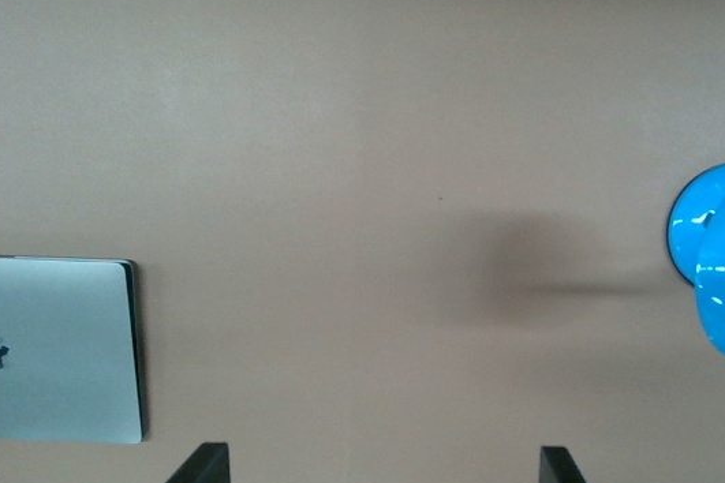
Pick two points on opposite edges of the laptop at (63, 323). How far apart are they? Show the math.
Actual span ≈ 20.9 cm
Opposite edges: (63, 259), (63, 440)
Span in pixels = 440 − 259 = 181 px
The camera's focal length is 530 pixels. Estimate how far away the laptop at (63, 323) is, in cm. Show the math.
Distance = focal length × actual span / span in pixels = 530 × 20.9 / 181 = 61.2 cm
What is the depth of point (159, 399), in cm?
59.5
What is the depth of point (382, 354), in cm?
58.6
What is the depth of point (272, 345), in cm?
58.5
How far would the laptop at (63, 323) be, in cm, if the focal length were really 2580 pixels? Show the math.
Distance = focal length × actual span / span in pixels = 2580 × 20.9 / 181 = 297.9 cm
